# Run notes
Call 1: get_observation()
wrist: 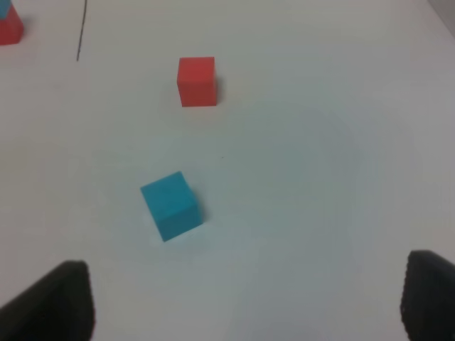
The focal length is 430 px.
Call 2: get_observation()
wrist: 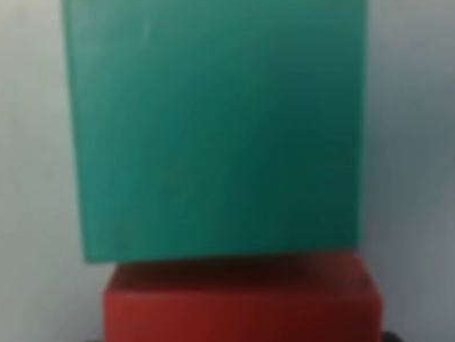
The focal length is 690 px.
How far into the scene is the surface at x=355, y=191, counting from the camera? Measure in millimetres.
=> Approx. 100 millimetres
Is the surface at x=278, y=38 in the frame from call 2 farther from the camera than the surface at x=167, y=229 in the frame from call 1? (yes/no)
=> No
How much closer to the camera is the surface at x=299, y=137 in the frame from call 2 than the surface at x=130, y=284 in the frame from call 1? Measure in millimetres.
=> 274 millimetres
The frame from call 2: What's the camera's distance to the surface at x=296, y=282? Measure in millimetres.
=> Approx. 104 millimetres
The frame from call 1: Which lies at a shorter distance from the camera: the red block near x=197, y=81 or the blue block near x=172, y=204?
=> The blue block
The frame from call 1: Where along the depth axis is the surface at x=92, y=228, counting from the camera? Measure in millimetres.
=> Approx. 408 millimetres
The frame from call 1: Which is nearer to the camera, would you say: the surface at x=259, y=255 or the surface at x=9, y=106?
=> The surface at x=259, y=255
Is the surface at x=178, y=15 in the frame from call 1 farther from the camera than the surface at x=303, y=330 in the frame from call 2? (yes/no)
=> Yes
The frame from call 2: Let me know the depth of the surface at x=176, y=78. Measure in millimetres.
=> Approx. 95 millimetres
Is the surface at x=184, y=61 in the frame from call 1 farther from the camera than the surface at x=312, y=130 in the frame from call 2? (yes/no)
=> Yes
